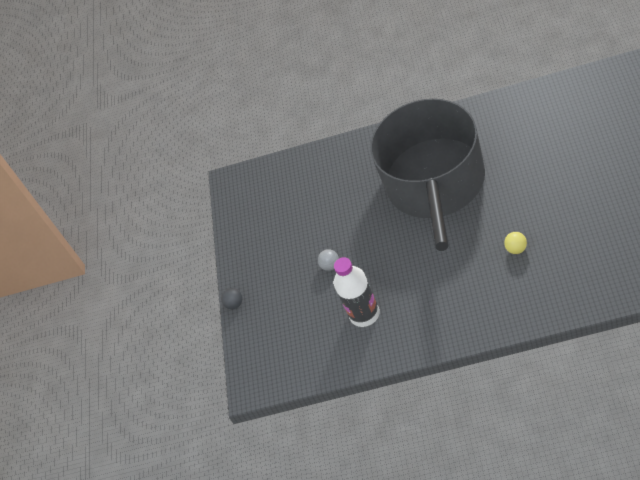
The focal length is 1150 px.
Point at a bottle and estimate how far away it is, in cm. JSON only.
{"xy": [355, 293], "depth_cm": 197.4}
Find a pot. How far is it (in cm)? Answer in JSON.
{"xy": [426, 154], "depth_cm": 224.6}
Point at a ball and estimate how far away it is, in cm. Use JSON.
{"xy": [327, 259], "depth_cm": 212.0}
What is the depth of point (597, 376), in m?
2.86
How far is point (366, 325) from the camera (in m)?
2.05
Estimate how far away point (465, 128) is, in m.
2.19
